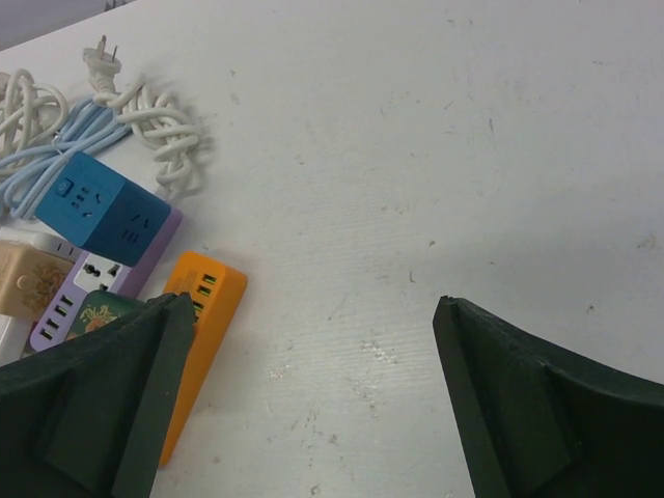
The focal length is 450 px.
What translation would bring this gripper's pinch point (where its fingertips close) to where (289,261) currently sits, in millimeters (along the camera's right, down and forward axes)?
(-27, -8, 206)

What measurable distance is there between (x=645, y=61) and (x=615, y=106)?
39 mm

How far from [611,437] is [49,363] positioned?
0.096 m

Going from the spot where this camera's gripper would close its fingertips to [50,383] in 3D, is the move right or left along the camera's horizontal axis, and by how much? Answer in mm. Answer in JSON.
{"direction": "left", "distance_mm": 40}

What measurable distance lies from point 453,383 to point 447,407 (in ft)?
0.547

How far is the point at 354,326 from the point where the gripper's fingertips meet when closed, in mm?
178

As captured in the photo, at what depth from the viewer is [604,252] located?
28.5 centimetres

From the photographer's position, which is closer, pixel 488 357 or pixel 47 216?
pixel 488 357

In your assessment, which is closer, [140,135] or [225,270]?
[225,270]

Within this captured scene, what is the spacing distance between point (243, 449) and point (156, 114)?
29.4 centimetres

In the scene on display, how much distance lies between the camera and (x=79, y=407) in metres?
0.081

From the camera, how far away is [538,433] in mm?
82

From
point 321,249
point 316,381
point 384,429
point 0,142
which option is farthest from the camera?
point 0,142

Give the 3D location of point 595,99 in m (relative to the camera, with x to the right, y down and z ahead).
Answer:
(0.185, -0.105, 0.318)

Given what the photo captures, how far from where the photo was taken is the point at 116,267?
372 millimetres

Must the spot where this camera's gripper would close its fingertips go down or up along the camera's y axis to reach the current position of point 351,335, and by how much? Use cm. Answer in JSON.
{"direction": "down", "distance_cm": 4.3}

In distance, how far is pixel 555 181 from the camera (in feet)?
1.012

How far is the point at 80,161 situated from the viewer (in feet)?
1.067

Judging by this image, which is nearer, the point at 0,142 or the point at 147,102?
the point at 147,102

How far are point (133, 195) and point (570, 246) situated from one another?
11.86 inches

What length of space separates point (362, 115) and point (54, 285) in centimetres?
30.2

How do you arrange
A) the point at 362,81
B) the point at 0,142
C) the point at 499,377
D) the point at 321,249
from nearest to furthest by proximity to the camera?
the point at 499,377 → the point at 321,249 → the point at 362,81 → the point at 0,142

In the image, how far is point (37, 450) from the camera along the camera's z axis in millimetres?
69

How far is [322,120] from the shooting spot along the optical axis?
1.274 ft

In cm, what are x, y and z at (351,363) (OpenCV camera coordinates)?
(1.3, 8.0, 31.4)

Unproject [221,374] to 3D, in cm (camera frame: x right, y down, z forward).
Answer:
(-8.5, 9.6, 34.3)

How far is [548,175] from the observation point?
0.311 metres
